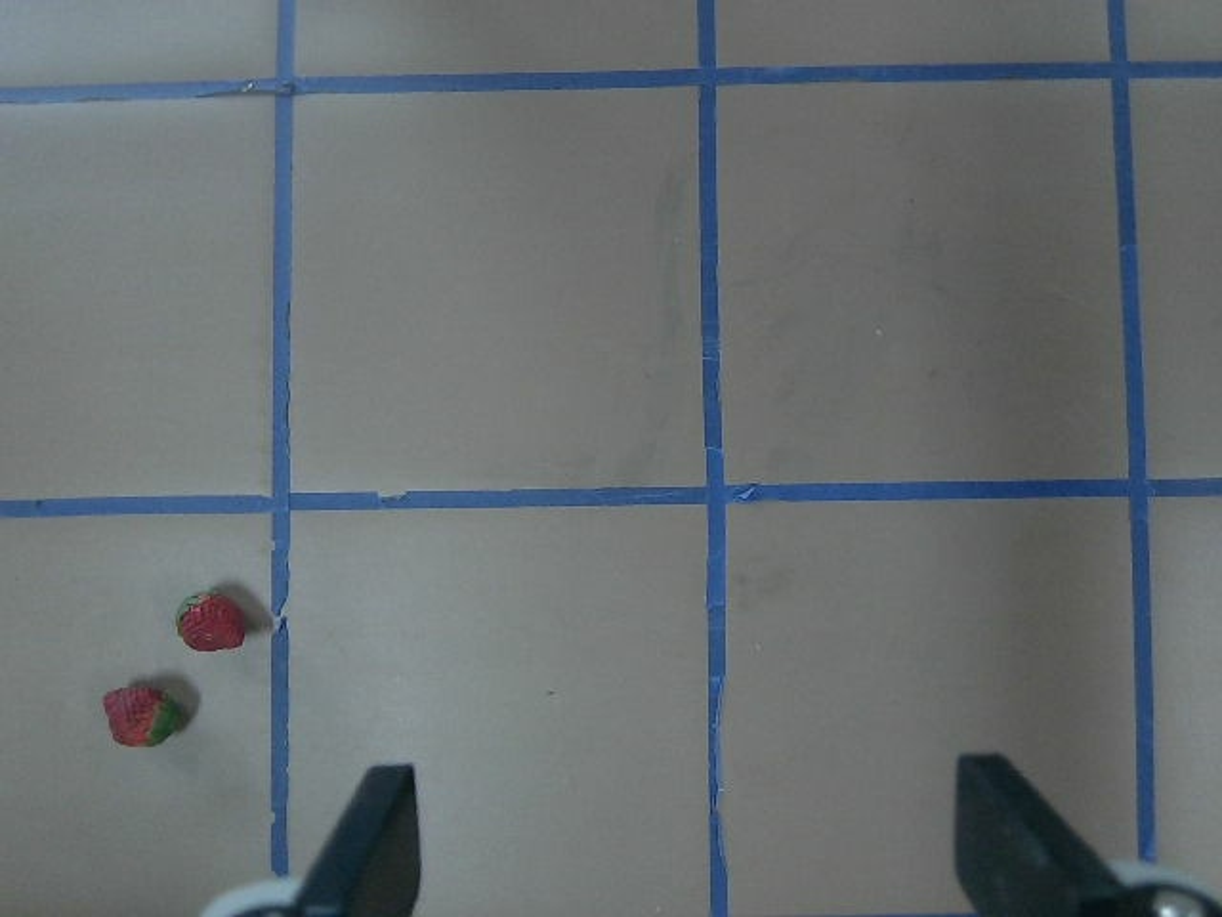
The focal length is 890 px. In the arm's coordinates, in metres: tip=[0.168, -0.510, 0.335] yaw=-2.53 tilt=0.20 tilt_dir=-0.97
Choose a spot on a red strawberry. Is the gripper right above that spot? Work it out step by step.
Red strawberry: pixel (210, 621)
Spot straight below the gripper: (643, 624)
Error right in the picture ≈ -0.227 m
Error up in the picture ≈ 0.009 m
Picture right, in the arm's axes = (cos(yaw), sin(yaw)) = (cos(-2.53), sin(-2.53)) = (-0.819, -0.574)
Picture up, in the arm's axes = (-sin(yaw), cos(yaw)) = (0.574, -0.819)
Move = error right × picture right + error up × picture up = -0.227 × (-0.819, -0.574) + 0.009 × (0.574, -0.819) = (0.191, 0.123) m
New position = tip + move = (0.168, -0.510) + (0.191, 0.123) = (0.359, -0.387) m
Length of the move = √(0.191² + 0.123²) = 0.227 m
Lined up (within 0.02 m)? 0.227 ≥ 0.02, so no
